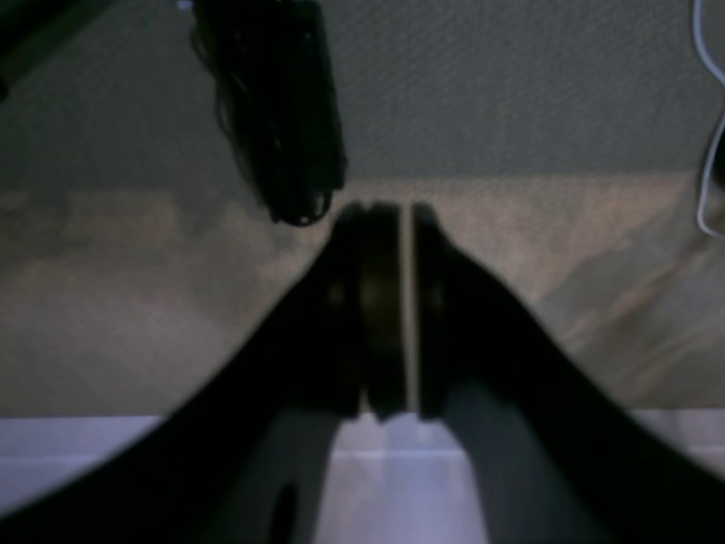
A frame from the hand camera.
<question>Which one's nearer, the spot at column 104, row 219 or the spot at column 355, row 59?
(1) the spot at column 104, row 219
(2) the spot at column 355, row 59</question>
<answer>2</answer>
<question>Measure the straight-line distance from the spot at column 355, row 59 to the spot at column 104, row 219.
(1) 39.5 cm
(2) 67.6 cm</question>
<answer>1</answer>
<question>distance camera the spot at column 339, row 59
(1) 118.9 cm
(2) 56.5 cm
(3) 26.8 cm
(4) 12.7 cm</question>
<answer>2</answer>
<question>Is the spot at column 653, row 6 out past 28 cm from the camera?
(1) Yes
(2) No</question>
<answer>1</answer>
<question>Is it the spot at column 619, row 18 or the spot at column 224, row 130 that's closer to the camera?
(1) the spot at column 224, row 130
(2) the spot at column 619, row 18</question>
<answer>2</answer>
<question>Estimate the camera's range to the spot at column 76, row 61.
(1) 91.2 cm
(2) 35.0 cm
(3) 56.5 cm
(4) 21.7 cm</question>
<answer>3</answer>
